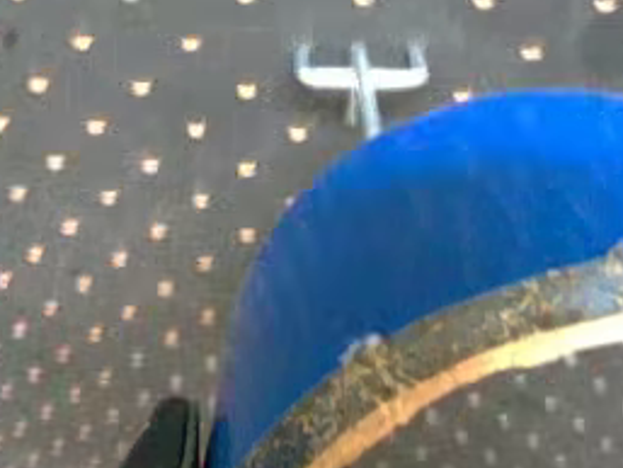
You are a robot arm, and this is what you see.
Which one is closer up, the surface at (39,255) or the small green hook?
Small green hook not visible

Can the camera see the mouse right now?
No

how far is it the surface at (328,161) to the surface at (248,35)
4.1 cm

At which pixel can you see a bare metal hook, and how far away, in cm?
(362,81), 18.2 cm

